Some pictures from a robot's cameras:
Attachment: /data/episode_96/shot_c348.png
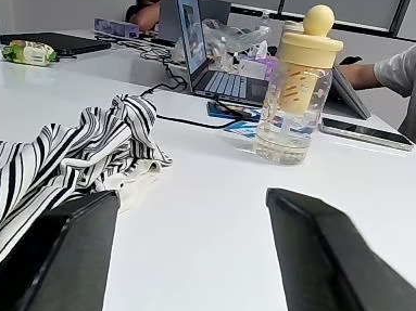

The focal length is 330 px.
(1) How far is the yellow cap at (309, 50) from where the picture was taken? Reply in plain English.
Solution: The distance from the camera to the yellow cap at (309, 50) comes out to 16.1in.
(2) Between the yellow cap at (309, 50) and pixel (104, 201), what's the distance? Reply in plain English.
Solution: The distance separating the yellow cap at (309, 50) and pixel (104, 201) is roughly 14.9in.
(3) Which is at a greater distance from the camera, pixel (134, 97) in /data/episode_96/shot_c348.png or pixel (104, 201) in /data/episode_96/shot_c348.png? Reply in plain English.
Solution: Seen from the camera, of pixel (134, 97) in /data/episode_96/shot_c348.png and pixel (104, 201) in /data/episode_96/shot_c348.png the further one is pixel (134, 97) in /data/episode_96/shot_c348.png.
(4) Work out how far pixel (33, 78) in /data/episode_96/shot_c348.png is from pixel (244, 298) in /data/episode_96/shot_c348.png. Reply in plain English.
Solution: Pixel (33, 78) in /data/episode_96/shot_c348.png and pixel (244, 298) in /data/episode_96/shot_c348.png sit about 24.3in from each other.
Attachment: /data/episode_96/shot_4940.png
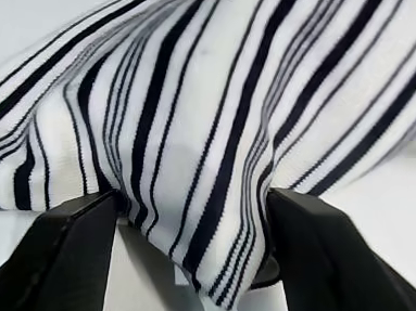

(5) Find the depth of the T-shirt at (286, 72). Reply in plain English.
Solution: The distance between the lens and the T-shirt at (286, 72) is 3.9in.
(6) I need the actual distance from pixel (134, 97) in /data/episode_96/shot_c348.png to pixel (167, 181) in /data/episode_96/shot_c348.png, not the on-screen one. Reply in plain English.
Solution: The direct distance between pixel (134, 97) in /data/episode_96/shot_c348.png and pixel (167, 181) in /data/episode_96/shot_c348.png works out to 3.9in.
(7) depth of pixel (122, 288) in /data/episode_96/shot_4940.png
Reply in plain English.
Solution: The range from the camera to pixel (122, 288) in /data/episode_96/shot_4940.png is 3.8in.
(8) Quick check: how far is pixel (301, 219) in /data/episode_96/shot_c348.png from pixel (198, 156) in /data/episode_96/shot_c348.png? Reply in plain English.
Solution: Pixel (301, 219) in /data/episode_96/shot_c348.png and pixel (198, 156) in /data/episode_96/shot_c348.png are 14.8in apart.
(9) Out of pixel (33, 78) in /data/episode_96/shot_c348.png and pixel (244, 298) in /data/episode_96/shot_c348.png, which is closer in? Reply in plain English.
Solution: Looking at pixel (33, 78) in /data/episode_96/shot_c348.png and pixel (244, 298) in /data/episode_96/shot_c348.png, the camera sits closer to pixel (244, 298) in /data/episode_96/shot_c348.png.
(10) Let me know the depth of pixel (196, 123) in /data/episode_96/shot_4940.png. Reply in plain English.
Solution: The camera sees pixel (196, 123) in /data/episode_96/shot_4940.png at a depth of 3.4in.
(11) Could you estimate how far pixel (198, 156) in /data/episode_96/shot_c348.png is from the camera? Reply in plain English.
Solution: Looking through the camera, pixel (198, 156) in /data/episode_96/shot_c348.png is about 17.6in away.
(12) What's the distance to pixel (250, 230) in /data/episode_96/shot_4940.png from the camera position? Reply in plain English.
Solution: The distance from the camera to pixel (250, 230) in /data/episode_96/shot_4940.png comes out to 3.4in.
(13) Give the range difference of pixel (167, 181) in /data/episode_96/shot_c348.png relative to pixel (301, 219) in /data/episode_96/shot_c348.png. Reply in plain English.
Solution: From the viewpoint, pixel (167, 181) in /data/episode_96/shot_c348.png is farther than pixel (301, 219) in /data/episode_96/shot_c348.png by approximately 11.5in.
